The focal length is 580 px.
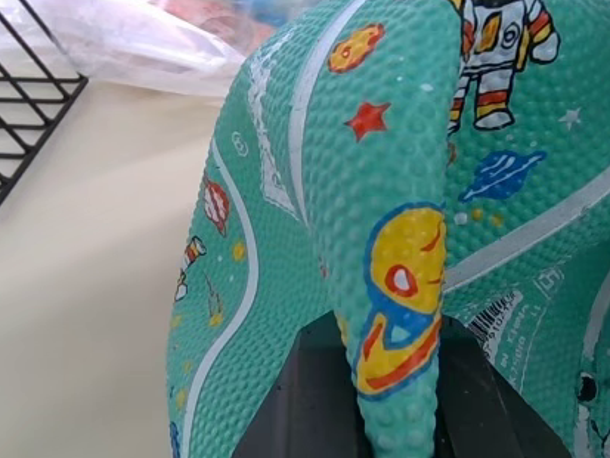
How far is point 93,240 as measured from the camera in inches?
11.62

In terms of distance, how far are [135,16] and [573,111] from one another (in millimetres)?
359

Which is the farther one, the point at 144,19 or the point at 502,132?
the point at 144,19

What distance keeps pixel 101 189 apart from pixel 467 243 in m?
0.264

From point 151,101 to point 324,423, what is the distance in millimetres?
359

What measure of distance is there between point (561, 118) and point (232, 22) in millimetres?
370

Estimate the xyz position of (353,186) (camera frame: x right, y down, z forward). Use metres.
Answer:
(0.005, -0.005, 0.067)

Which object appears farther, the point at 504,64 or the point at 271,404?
the point at 504,64

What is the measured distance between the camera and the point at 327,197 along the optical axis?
0.071 meters

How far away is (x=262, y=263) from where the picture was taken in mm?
119

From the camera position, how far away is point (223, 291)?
12.8 cm

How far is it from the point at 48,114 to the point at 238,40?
136mm

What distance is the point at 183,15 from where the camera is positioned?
0.432 meters

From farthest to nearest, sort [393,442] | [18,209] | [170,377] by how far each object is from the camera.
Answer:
[18,209], [170,377], [393,442]

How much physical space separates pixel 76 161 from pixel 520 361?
29.2cm

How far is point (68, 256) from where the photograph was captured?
287 millimetres

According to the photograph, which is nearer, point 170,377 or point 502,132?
point 502,132

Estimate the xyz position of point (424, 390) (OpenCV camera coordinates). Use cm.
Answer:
(1.3, 1.7, 6.2)

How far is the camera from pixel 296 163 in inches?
3.13

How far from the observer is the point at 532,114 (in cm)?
9.7

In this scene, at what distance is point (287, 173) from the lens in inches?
3.41

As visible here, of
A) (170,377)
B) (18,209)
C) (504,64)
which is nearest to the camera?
(504,64)

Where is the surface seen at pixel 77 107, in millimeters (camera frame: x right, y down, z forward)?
(-148, -79, 389)
